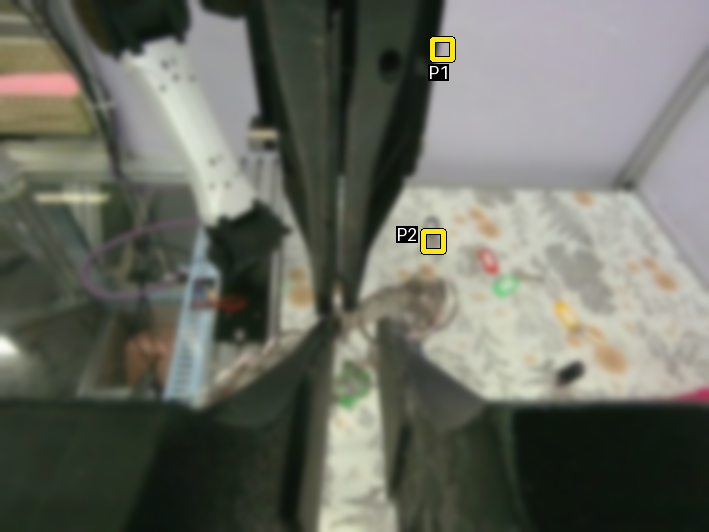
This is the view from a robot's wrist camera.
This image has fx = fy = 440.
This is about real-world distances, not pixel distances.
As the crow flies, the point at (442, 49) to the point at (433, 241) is 30.9 cm.
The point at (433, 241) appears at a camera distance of 73.2 cm.
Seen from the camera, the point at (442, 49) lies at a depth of 69.2 cm.
